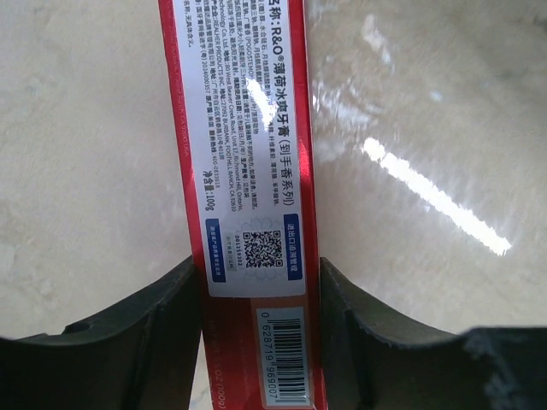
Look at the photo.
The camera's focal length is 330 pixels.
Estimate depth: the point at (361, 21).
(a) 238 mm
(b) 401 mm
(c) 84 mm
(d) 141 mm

(d)

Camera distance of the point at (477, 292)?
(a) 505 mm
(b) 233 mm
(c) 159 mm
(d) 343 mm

(c)

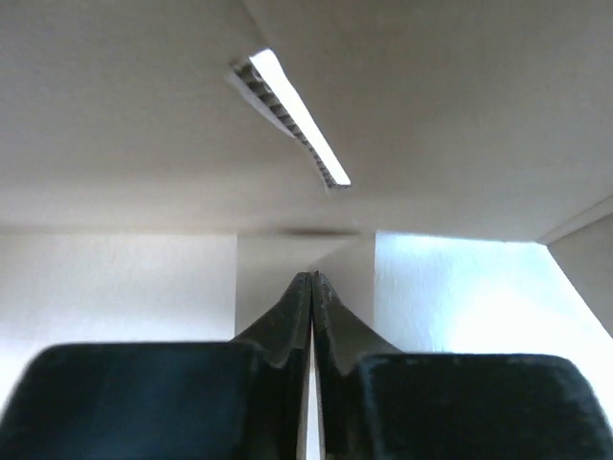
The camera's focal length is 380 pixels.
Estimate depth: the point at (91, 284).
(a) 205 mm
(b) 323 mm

(a)

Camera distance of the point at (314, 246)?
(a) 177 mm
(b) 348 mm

(a)

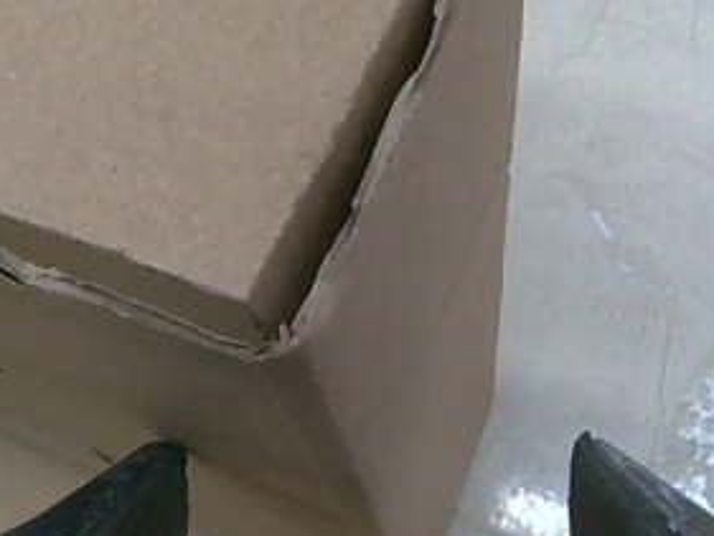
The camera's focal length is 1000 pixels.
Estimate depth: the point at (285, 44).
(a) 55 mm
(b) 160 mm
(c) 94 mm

(c)

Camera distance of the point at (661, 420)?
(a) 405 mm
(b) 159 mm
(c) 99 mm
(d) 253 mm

(d)

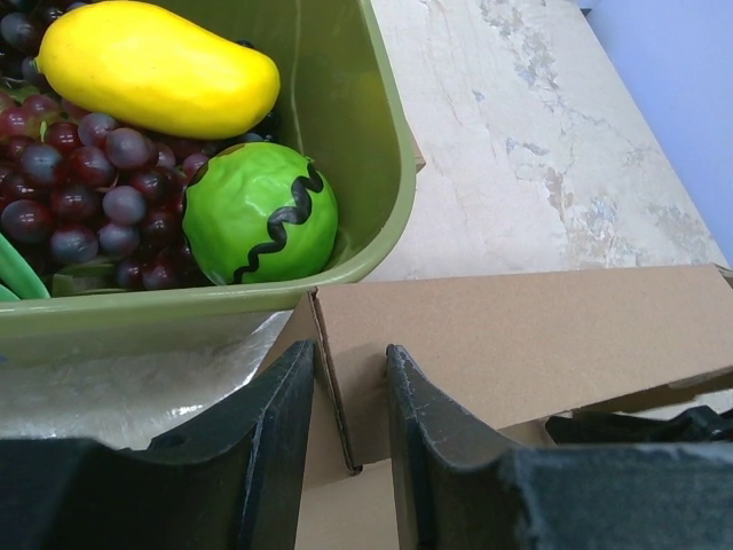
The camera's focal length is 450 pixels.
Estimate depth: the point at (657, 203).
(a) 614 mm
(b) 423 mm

(a)

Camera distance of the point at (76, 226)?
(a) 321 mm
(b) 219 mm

(b)

